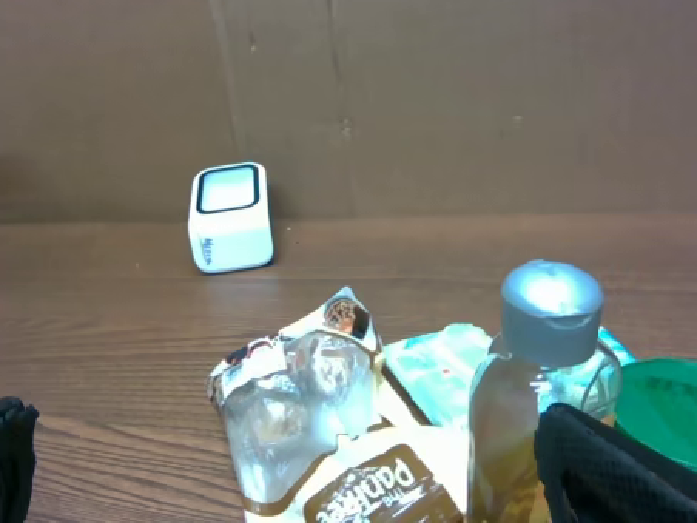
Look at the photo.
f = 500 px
Input: Where's the packet @ <341, 462> relative to you, gripper frame, all three ways?
[A] right: 23 mm, up: 147 mm and forward: 124 mm
[B] right: 23 mm, down: 147 mm and forward: 124 mm
[C] left: 23 mm, up: 147 mm and forward: 124 mm
[D] left: 23 mm, down: 147 mm and forward: 124 mm
Output: [B] right: 23 mm, down: 147 mm and forward: 124 mm
Input: Horizontally speaking, is the bottle @ <551, 366> right of the tool tip?
[A] No
[B] Yes
Output: [B] Yes
Input: How far from the camera would you say the bottle @ <551, 366> is?
[A] 85 mm
[B] 170 mm
[C] 43 mm
Output: [B] 170 mm
